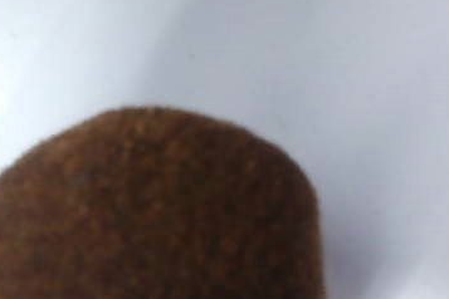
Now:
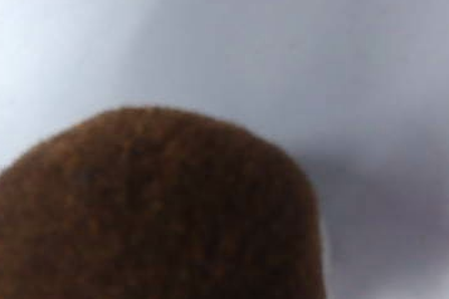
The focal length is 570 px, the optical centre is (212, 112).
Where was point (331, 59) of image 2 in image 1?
[262, 126]
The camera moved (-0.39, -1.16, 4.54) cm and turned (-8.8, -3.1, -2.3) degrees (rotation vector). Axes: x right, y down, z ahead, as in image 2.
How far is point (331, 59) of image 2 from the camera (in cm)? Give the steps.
Match in image 1: (262, 126)
Lens distortion: small
With the camera's turn undone = (262, 126) rotated by (8.8, 3.1, 2.3) degrees = (295, 41)
Parallax in x = 295 - 331 = -36 px
Pixels from centre = 295 - 212 = 83 px
Depth = (focal length · move right - pixels from centre · move ahead) / parallax = (570 · (-0.39) - 83 · 4.54) / (-36) = (-222.3 - 376.82) / (-36) = -599.12 / (-36) = 16.6 cm
